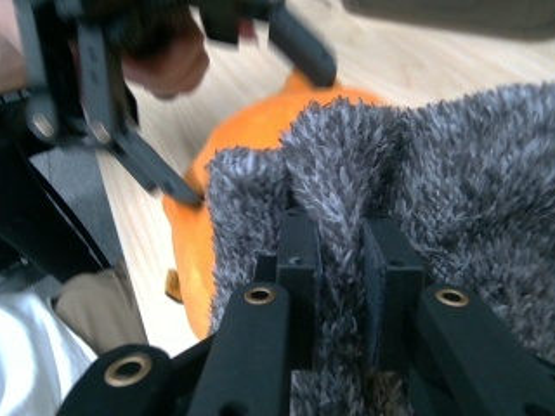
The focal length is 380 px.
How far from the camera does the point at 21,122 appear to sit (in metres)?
0.326

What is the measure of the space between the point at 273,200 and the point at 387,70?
0.778ft

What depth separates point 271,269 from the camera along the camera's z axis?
8.3cm

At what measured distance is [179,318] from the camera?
0.219 metres

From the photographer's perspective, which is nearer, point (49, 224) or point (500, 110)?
point (500, 110)

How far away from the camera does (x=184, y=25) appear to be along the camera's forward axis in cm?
19.0

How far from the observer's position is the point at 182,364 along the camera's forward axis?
6.2 cm

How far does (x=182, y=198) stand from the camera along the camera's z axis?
0.146m

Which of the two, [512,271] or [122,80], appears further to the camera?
[122,80]

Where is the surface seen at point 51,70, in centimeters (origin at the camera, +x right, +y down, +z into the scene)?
(-8.8, -5.4, 15.1)

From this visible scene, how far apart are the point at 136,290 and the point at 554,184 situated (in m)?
0.225

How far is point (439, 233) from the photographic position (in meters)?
0.088

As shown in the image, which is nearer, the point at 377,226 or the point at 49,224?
the point at 377,226

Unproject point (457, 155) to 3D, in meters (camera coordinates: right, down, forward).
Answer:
(0.042, -0.012, 0.086)

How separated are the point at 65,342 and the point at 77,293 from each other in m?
0.057

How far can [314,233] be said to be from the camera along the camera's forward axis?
8.4 centimetres

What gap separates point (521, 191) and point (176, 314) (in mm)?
191

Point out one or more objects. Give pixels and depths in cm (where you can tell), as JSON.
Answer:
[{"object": "orange toy", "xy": [254, 130]}, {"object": "grey cloth", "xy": [484, 189], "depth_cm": 8.4}]
